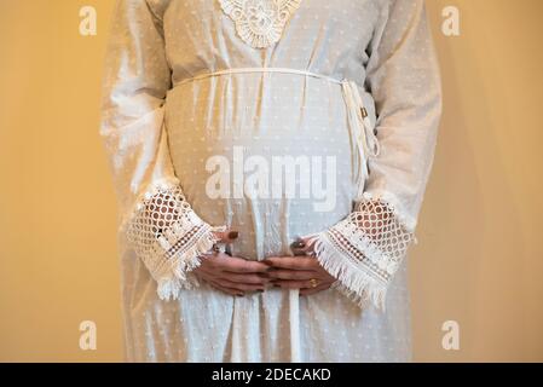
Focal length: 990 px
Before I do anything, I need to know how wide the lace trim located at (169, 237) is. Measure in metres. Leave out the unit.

0.15

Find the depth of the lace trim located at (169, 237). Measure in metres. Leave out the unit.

1.53

